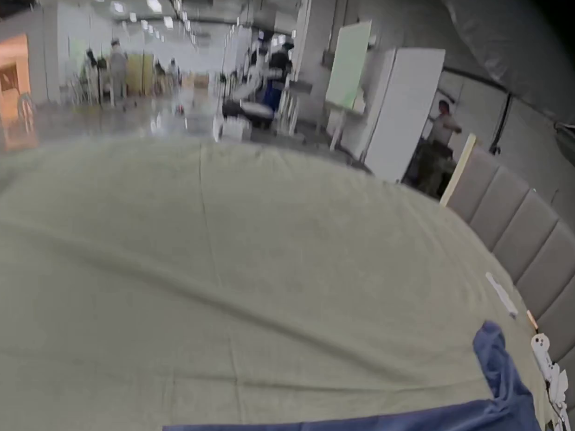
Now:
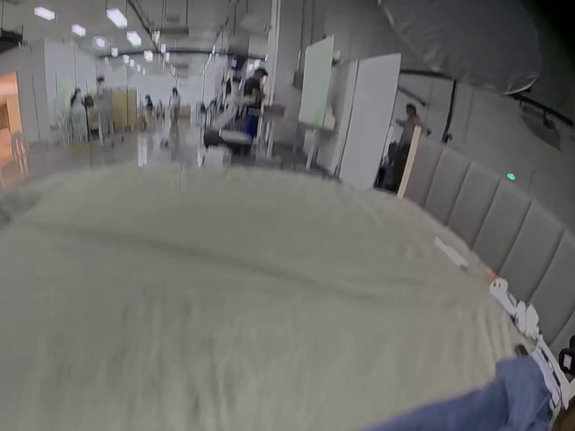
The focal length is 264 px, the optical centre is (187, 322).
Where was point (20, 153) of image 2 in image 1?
[26, 114]
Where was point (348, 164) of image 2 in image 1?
[376, 154]
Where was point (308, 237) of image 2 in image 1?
[368, 273]
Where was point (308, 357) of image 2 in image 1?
out of view
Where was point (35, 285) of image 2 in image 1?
out of view
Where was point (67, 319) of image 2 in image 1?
out of view
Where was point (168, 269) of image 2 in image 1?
[166, 341]
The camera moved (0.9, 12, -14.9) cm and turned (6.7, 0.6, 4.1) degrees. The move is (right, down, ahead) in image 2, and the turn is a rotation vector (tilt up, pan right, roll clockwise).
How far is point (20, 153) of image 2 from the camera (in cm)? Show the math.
Match in image 1: (26, 114)
Lens distortion: too large to triangulate
Depth by eye ≈ 427.1 cm
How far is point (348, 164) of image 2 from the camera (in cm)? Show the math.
Match in image 1: (376, 154)
Lens distortion: too large to triangulate
Depth by eye ≈ 261.5 cm
